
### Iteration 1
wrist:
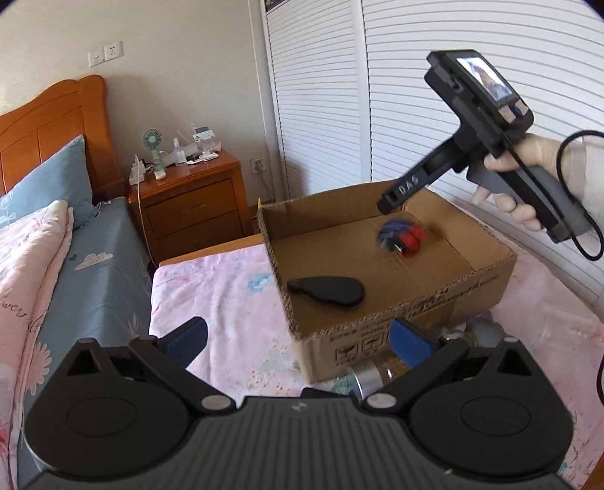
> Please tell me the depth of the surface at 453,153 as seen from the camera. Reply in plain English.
As far as I can tell, the surface at 453,153 is 188 mm from the camera.
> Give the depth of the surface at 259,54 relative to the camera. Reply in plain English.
The distance from the camera to the surface at 259,54 comes out to 1190 mm.
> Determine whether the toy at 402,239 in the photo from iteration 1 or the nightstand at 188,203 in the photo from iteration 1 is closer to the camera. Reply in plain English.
Of the toy at 402,239 in the photo from iteration 1 and the nightstand at 188,203 in the photo from iteration 1, the camera is closer to the toy.

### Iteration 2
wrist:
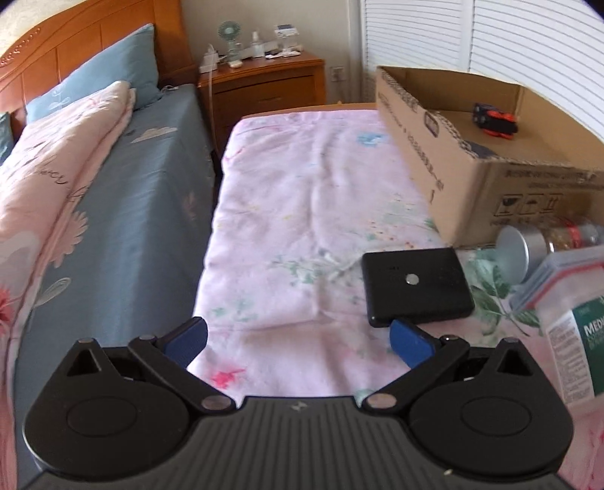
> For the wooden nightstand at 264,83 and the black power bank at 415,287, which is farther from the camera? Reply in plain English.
In terms of distance to the camera, between the wooden nightstand at 264,83 and the black power bank at 415,287 the larger belongs to the wooden nightstand.
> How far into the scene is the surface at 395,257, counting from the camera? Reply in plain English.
The distance from the camera to the surface at 395,257 is 174 mm.
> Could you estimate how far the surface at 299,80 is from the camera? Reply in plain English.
The camera is separated from the surface at 299,80 by 917 mm.

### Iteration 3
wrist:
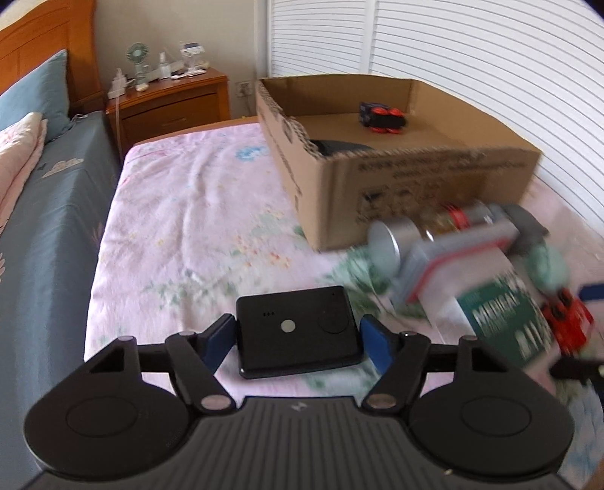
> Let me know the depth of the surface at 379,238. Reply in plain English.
The surface at 379,238 appears at a camera distance of 175 mm.
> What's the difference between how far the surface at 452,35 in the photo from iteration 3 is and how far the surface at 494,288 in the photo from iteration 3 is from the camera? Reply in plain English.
Along the optical axis, the surface at 452,35 in the photo from iteration 3 is offset behind the surface at 494,288 in the photo from iteration 3 by 285 mm.
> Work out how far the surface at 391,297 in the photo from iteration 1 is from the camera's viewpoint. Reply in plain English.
From the lens, the surface at 391,297 in the photo from iteration 1 is about 303 mm away.
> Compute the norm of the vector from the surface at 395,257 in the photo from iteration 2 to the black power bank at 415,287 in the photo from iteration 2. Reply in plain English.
Straight-line distance, the surface at 395,257 in the photo from iteration 2 to the black power bank at 415,287 in the photo from iteration 2: 25 mm.
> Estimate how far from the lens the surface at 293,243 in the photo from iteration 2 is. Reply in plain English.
Relative to the camera, the surface at 293,243 in the photo from iteration 2 sits at a depth of 200 mm.
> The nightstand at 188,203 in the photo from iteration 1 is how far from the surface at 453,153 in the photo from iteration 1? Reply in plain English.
The direct distance between the surface at 453,153 in the photo from iteration 1 and the nightstand at 188,203 in the photo from iteration 1 works out to 1046 mm.
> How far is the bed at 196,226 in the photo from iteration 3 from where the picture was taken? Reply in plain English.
The scene depth at the bed at 196,226 in the photo from iteration 3 is 219 mm.
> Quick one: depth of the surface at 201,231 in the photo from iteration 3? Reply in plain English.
The z-distance from the camera to the surface at 201,231 in the photo from iteration 3 is 215 mm.
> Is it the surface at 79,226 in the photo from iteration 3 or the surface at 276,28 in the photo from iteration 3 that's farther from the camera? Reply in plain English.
Between the surface at 276,28 in the photo from iteration 3 and the surface at 79,226 in the photo from iteration 3, the one that lies farther from the camera is the surface at 276,28 in the photo from iteration 3.
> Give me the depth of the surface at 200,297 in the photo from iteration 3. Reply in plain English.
The range from the camera to the surface at 200,297 in the photo from iteration 3 is 173 mm.
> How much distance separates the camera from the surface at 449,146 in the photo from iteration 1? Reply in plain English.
The surface at 449,146 in the photo from iteration 1 has a depth from the camera of 187 mm.
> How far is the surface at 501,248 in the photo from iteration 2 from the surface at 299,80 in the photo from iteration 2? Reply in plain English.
In the real scene, the surface at 501,248 in the photo from iteration 2 and the surface at 299,80 in the photo from iteration 2 are separated by 1009 mm, point to point.
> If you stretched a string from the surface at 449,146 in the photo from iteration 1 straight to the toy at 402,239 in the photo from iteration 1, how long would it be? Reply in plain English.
The vector from the surface at 449,146 in the photo from iteration 1 to the toy at 402,239 in the photo from iteration 1 has a length of 161 mm.
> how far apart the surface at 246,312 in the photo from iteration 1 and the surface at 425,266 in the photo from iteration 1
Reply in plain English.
The vector from the surface at 246,312 in the photo from iteration 1 to the surface at 425,266 in the photo from iteration 1 has a length of 234 mm.
